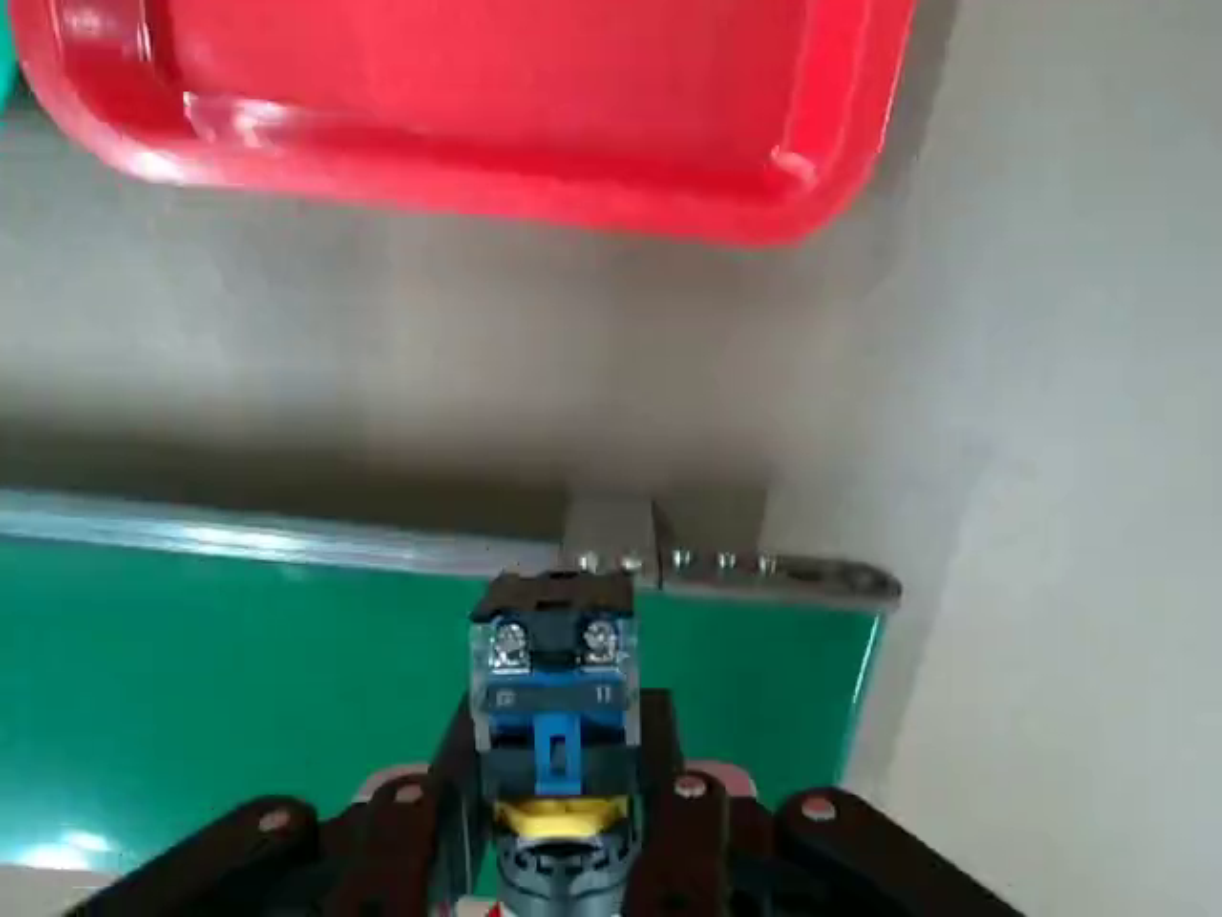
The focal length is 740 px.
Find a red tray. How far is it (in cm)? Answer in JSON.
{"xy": [715, 119], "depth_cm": 24.8}
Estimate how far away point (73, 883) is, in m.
0.39
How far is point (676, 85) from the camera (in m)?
0.24
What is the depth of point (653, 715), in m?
0.13
